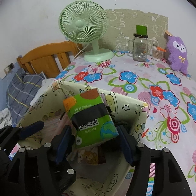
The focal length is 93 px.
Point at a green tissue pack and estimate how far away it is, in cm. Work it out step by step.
Pixel: (91, 117)
Edge pixels: (73, 124), (108, 112)
Size in the image = √((108 - 73)² + (124 - 112)²) = 37 px
Actual size ≈ 4.7 cm
Depth = focal length × actual size / size in the image = 93 × 4.7 / 37 = 11.8 cm
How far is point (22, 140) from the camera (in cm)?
11.9
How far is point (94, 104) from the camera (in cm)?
12.0
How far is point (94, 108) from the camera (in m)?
0.117
